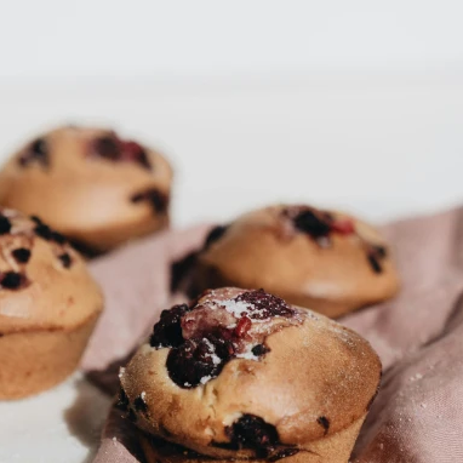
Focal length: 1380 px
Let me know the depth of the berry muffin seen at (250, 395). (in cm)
About 38.3 cm.
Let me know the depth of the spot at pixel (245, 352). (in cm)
About 39.3 cm.
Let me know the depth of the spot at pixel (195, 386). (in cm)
About 39.0 cm.
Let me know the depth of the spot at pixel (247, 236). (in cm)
About 48.4 cm.
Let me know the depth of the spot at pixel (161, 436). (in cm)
About 38.8 cm.
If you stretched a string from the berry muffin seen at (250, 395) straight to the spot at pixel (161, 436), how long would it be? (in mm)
About 28 mm.
